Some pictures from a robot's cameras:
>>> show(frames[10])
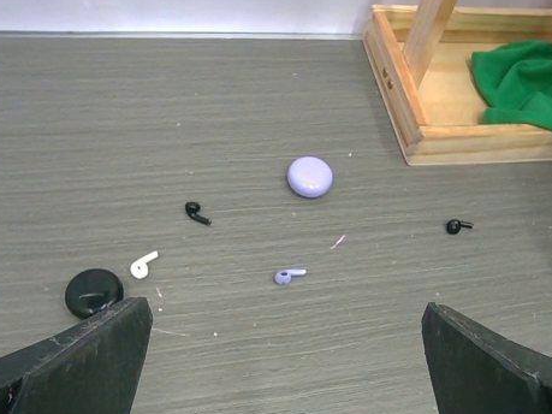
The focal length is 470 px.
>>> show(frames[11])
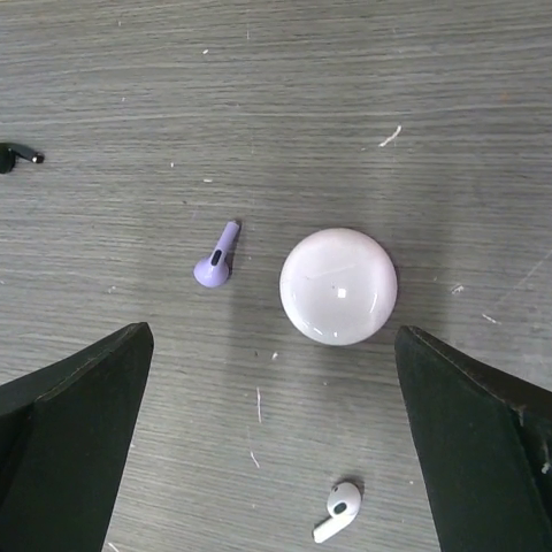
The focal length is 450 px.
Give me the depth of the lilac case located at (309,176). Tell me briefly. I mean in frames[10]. The lilac case located at (309,176) sits about 502 millimeters away.
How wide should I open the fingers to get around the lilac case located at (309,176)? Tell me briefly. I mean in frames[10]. I'd say 49 millimeters.
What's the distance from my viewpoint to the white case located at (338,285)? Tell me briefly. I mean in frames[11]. Close to 185 millimeters.
